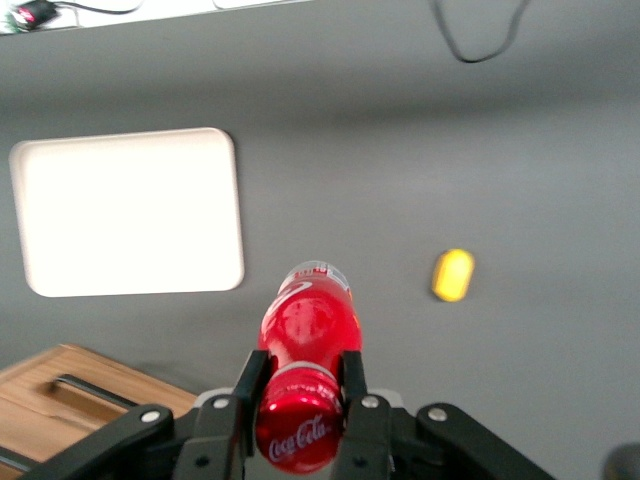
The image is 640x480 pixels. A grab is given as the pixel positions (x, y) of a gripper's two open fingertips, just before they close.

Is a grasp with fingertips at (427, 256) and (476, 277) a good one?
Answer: Yes

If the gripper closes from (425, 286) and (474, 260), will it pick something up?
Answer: Yes

